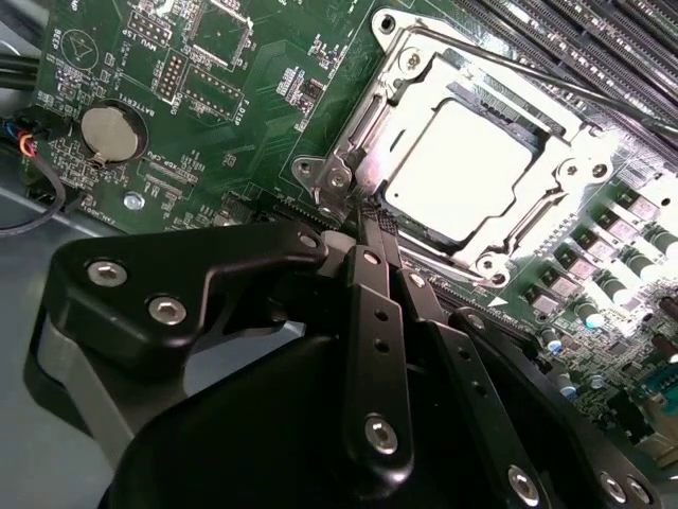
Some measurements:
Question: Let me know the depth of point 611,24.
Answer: 5.1 inches

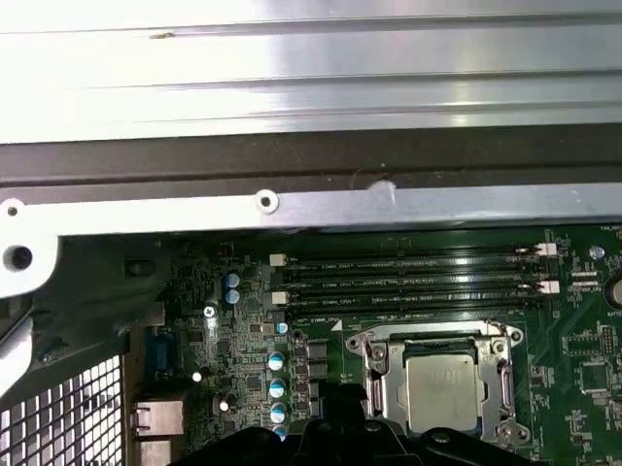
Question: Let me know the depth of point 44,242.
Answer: 3.0 inches

